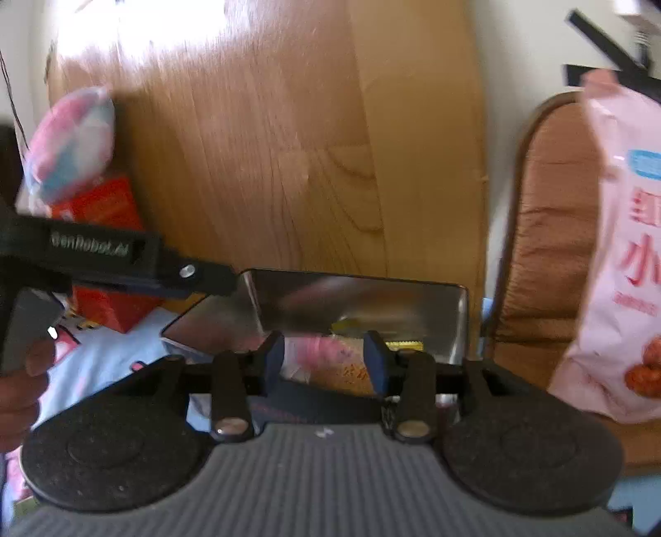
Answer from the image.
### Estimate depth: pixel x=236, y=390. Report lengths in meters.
0.071 m

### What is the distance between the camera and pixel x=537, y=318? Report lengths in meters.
0.223 m

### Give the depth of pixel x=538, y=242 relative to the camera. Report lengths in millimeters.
197 mm

